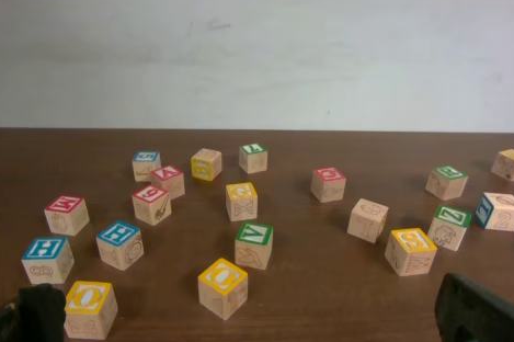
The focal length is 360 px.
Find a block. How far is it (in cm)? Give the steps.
Pixel: (223, 281)
Edge pixels: (205, 305), (241, 270)
Span in pixels = sqrt((241 - 205)^2 + (305 - 270)^2) = 50 px
Actual span ≈ 4.3 cm
Distance from the camera = focal length * actual span / span in pixels = 360 * 4.3 / 50 = 31.0 cm
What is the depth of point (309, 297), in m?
0.31
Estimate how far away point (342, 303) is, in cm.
30.8
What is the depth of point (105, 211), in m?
0.42
